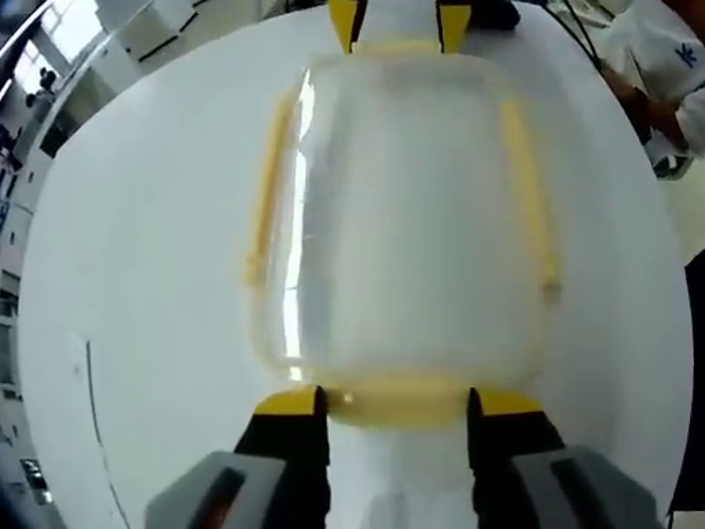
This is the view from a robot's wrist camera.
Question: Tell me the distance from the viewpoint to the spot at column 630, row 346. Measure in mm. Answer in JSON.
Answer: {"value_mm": 113}

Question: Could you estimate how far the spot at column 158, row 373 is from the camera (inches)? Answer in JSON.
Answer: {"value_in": 7.1}

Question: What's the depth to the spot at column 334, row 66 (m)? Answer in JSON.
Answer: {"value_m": 0.222}

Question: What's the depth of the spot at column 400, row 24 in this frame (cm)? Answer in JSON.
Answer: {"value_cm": 23.0}

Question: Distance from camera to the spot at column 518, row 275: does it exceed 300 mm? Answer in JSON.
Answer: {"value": false}

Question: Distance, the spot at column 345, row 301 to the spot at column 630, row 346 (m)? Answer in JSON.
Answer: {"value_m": 0.185}

